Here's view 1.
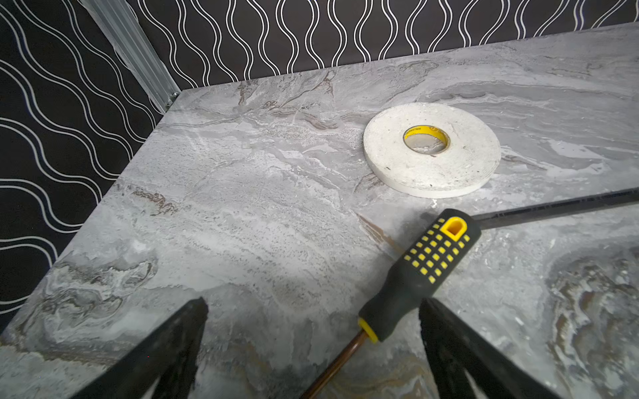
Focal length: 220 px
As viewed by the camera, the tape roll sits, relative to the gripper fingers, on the right.
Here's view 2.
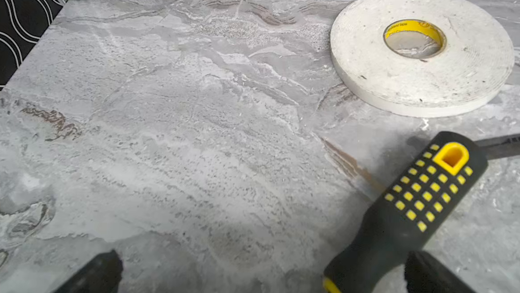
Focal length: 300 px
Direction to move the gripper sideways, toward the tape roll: right.
